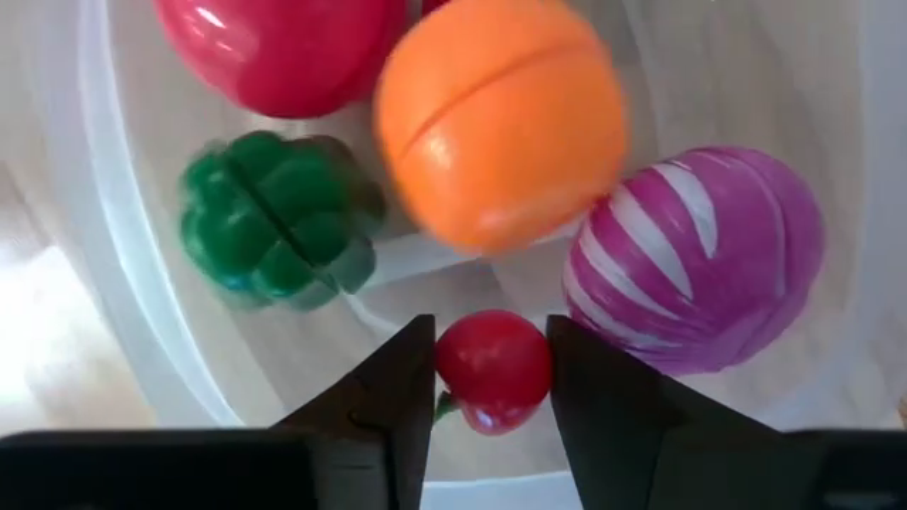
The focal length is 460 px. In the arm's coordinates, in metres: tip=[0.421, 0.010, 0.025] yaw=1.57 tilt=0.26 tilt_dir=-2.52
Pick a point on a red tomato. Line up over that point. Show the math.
Red tomato: at (492, 353)
Where the gripper would land: (499, 339)
Error right in the picture ≈ -0.001 m
Error up in the picture ≈ 0.003 m
Picture right, in the arm's axes = (cos(yaw), sin(yaw)) = (cos(1.57), sin(1.57)) = (0.001, 1.000)
Picture up, in the arm's axes = (-sin(yaw), cos(yaw)) = (-1.000, 0.001)
Move = error right × picture right + error up × picture up = -0.001 × (0.001, 1.000) + 0.003 × (-1.000, 0.001) = (-0.003, -0.001) m
Goal = tip + move = (0.421, 0.010) + (-0.003, -0.001) = (0.418, 0.009) m
Distance to move = √((-0.003)² + (-0.001)²) = 0.003 m
Lined up before moving (within 0.02 m)? 0.003 < 0.02, so yes
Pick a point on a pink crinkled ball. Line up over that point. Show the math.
Pink crinkled ball: at (695, 262)
Where the gripper would land: (499, 339)
Error right in the picture ≈ 0.037 m
Error up in the picture ≈ 0.022 m
Picture right, in the arm's axes = (cos(yaw), sin(yaw)) = (cos(1.57), sin(1.57)) = (0.001, 1.000)
Picture up, in the arm's axes = (-sin(yaw), cos(yaw)) = (-1.000, 0.001)
Move = error right × picture right + error up × picture up = 0.037 × (0.001, 1.000) + 0.022 × (-1.000, 0.001) = (-0.022, 0.037) m
Goal = tip + move = (0.421, 0.010) + (-0.022, 0.037) = (0.399, 0.047) m
Distance to move = √((-0.022)² + 0.037²) = 0.043 m
Lined up before moving (within 0.02 m)? 0.043 ≥ 0.02, so no
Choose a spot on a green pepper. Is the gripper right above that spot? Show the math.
Green pepper: at (285, 203)
Where the gripper would land: (499, 339)
Error right in the picture ≈ -0.046 m
Error up in the picture ≈ 0.033 m
Picture right, in the arm's axes = (cos(yaw), sin(yaw)) = (cos(1.57), sin(1.57)) = (0.001, 1.000)
Picture up, in the arm's axes = (-sin(yaw), cos(yaw)) = (-1.000, 0.001)
Move = error right × picture right + error up × picture up = -0.046 × (0.001, 1.000) + 0.033 × (-1.000, 0.001) = (-0.033, -0.046) m
Goal = tip + move = (0.421, 0.010) + (-0.033, -0.046) = (0.388, -0.036) m
Distance to move = √((-0.033)² + (-0.046)²) = 0.057 m
Lined up (within 0.02 m)? 0.057 ≥ 0.02, so no
